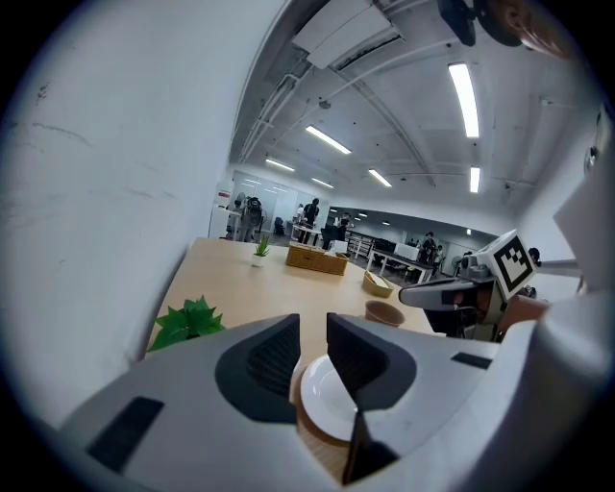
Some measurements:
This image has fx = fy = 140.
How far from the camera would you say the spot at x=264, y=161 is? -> I'd say 4808 millimetres.
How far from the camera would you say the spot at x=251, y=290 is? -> I'd say 392 millimetres.
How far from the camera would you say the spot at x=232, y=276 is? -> I'd say 438 millimetres.
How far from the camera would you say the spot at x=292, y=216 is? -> I'd say 5303 millimetres.
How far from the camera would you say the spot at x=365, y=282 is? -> I'd say 657 millimetres.
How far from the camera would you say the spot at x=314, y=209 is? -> I'd say 3778 millimetres.
